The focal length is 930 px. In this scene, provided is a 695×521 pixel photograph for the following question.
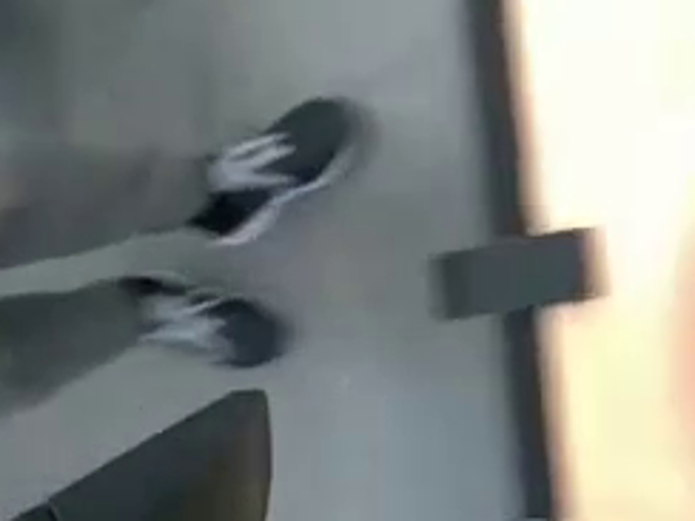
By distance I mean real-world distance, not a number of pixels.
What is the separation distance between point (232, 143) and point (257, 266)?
18.5cm

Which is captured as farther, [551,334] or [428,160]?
[428,160]

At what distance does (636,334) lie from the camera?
0.309 meters

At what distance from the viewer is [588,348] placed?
1.043 ft

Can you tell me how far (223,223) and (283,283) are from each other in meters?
0.124

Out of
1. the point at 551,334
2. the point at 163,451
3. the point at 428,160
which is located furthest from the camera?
the point at 428,160

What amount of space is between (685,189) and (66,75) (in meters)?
1.404

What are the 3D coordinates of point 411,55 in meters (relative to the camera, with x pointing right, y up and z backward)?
(0.087, 0.270, -1.211)

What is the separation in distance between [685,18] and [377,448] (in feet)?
3.359

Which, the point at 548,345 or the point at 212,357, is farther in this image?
the point at 212,357

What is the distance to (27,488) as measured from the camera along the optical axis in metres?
1.656

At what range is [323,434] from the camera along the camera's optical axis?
130.7 cm

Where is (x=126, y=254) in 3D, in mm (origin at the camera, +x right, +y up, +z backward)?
(-344, 9, -1478)

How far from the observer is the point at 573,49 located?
315 mm

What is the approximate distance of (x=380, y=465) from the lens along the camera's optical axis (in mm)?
1258

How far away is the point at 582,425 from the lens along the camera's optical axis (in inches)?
12.62

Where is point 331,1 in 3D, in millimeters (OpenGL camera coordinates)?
(-19, 358, -1275)

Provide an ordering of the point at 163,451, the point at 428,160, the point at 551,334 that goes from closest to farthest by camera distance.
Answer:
the point at 163,451 < the point at 551,334 < the point at 428,160

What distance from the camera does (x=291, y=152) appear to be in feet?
4.141

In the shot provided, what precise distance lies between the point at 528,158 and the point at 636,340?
7.5cm

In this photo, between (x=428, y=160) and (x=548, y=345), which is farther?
(x=428, y=160)

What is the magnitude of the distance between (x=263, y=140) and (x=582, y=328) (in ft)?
3.285

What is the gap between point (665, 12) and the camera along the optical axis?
299 millimetres
